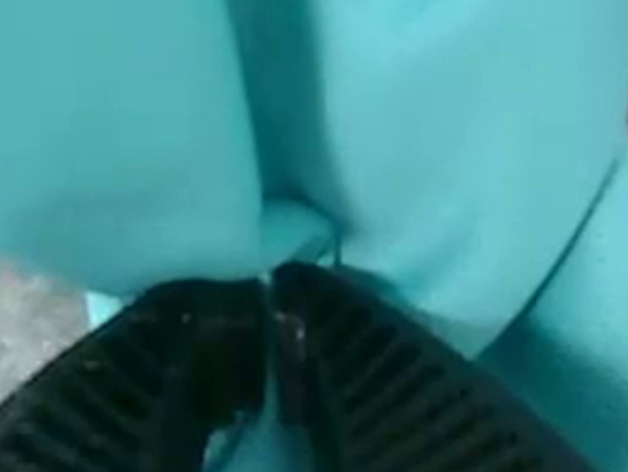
| depth to the point at [253, 463] (cm) | 12.3 |
| point-to-point distance the point at [393, 201]–the point at [480, 429] (cm) | 2.7 |
| the point at [253, 463] distance from the point at [114, 157] (cm) | 3.8 |
| the point at [480, 429] observed depth (cm) | 9.9 |
| range the point at [472, 456] to the point at [619, 205] (cm) | 3.5 |
| depth at the point at [114, 157] (cm) | 11.0 |
